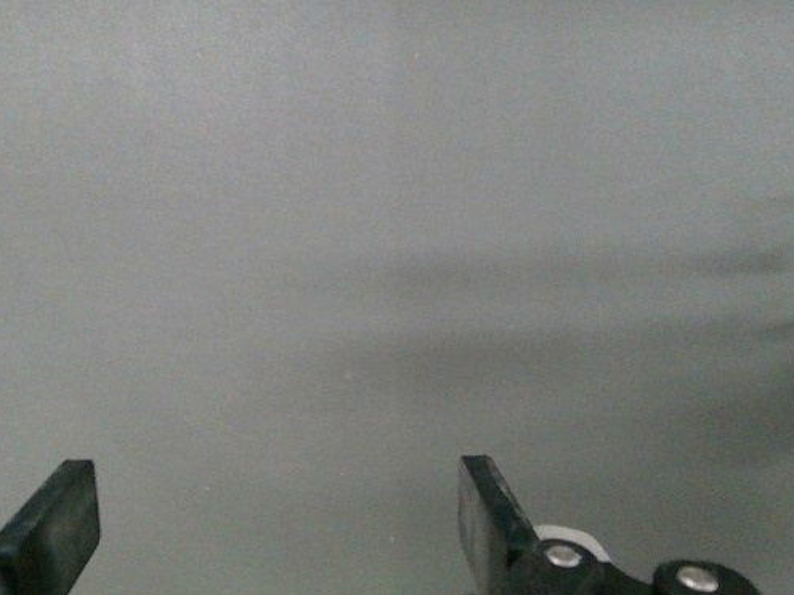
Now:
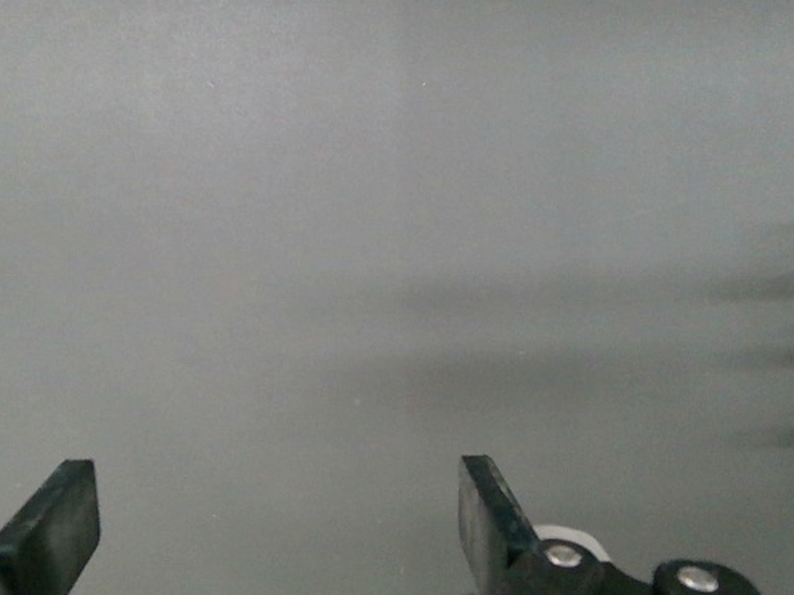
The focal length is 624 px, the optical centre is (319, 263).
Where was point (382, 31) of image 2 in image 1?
[374, 1]
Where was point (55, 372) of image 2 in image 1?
[46, 347]
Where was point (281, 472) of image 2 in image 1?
[272, 445]
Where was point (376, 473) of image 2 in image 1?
[366, 446]
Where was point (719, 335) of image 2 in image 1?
[707, 310]
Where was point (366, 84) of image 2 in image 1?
[358, 56]
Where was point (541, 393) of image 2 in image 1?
[530, 367]
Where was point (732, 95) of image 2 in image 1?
[725, 68]
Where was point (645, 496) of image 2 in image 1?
[632, 468]
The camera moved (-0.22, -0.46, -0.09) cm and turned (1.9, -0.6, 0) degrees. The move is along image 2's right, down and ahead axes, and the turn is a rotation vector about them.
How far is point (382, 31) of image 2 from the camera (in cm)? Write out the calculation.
In image 1: (374, 1)
Lens distortion: small
Corrected for the turn = (374, 1) rotated by (-1.9, 0.6, 0) degrees = (380, 25)
Disparity in y = 25 - 31 = -6 px, too small to triangulate
Estimated depth: about 52.0 cm
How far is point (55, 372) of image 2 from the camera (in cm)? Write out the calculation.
In image 1: (46, 347)
Lens distortion: small
Corrected for the turn = (46, 347) rotated by (-1.9, 0.6, 0) degrees = (52, 368)
Disparity in y = 368 - 372 = -4 px, too small to triangulate
Estimated depth: about 58.2 cm
